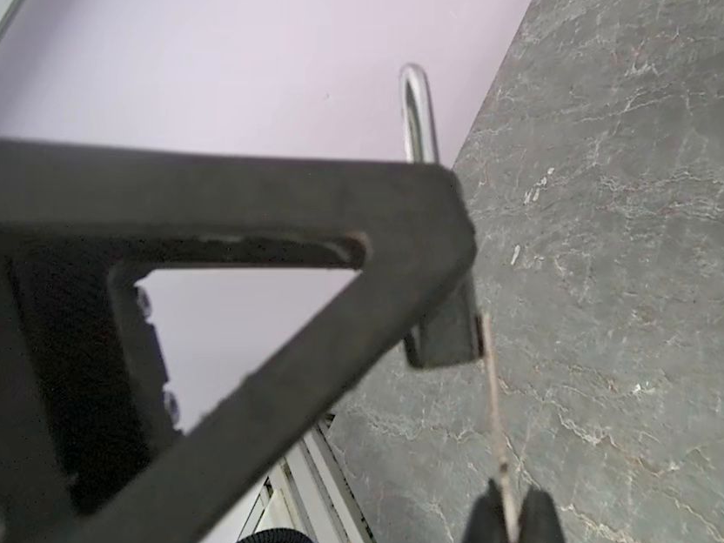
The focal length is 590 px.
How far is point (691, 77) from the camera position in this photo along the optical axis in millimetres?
337

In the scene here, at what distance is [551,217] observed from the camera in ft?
1.383

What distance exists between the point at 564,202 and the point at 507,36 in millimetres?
308

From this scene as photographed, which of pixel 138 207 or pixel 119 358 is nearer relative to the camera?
pixel 138 207

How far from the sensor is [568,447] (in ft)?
1.107

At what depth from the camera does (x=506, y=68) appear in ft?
1.852

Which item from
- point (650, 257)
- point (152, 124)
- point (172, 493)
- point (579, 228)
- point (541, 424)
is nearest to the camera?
point (172, 493)

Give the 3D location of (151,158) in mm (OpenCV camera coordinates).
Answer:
(-26, -14, 84)

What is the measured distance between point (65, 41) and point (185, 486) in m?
0.543

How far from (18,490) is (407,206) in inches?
2.13

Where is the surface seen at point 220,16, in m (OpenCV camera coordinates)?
(-0.122, -0.219, 0.558)

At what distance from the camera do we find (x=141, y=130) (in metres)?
0.566

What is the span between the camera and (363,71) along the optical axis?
1.977 feet

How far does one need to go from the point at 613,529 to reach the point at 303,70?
463mm

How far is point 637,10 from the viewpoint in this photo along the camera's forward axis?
16.12 inches

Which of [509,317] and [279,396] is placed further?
[509,317]

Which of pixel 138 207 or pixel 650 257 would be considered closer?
pixel 138 207

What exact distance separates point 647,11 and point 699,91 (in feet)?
0.354

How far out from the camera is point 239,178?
0.280 feet

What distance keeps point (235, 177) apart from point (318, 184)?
0.011 metres

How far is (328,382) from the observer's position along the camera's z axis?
0.082 m

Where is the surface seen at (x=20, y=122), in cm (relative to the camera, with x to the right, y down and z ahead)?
(-26.3, -11.8, 54.4)

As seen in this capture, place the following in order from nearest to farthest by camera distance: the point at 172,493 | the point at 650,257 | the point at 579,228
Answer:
the point at 172,493 < the point at 650,257 < the point at 579,228
